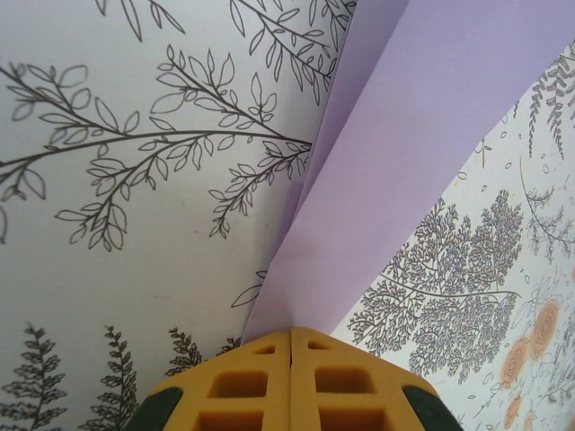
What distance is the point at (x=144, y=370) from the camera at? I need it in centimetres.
7 centimetres
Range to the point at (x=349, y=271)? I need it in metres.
0.10 metres
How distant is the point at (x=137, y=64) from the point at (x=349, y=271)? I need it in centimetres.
7 centimetres
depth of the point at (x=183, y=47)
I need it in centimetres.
7 centimetres
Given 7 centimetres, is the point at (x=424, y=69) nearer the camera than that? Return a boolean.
False
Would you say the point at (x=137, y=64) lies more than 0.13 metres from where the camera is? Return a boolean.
False
